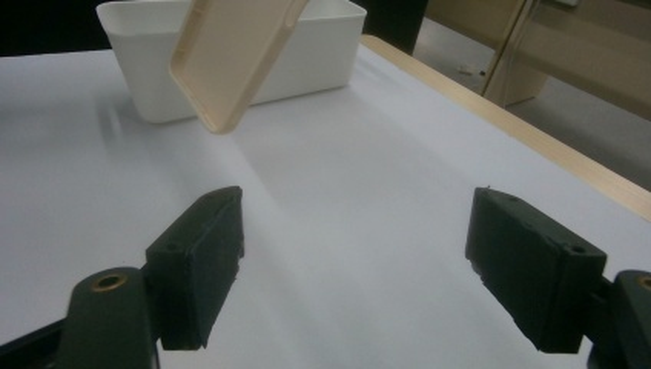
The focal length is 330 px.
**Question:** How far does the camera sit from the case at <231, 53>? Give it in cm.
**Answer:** Approx. 21.9cm

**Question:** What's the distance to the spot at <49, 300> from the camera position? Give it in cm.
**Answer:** Approx. 20.5cm

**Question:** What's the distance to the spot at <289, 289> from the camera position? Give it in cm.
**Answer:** Approx. 22.7cm

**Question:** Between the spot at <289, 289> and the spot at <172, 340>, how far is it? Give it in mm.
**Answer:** Approx. 162mm

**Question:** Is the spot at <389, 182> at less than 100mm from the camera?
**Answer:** No

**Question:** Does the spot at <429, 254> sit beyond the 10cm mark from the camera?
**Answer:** Yes

